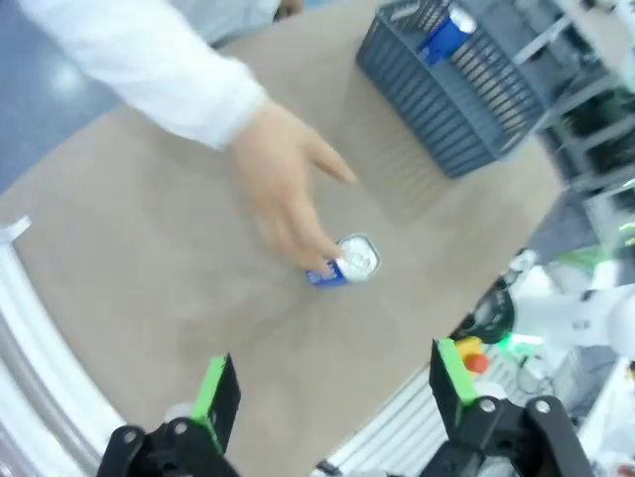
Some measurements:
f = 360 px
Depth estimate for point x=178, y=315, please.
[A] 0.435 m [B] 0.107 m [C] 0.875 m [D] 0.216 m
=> [A] 0.435 m
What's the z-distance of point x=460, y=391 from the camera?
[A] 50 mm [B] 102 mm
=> [B] 102 mm
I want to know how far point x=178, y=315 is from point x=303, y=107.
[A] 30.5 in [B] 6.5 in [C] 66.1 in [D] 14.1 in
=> [D] 14.1 in
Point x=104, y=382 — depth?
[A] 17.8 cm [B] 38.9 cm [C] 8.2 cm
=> [B] 38.9 cm
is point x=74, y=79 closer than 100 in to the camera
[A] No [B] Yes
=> [B] Yes
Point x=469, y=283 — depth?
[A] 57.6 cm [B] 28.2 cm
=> [A] 57.6 cm
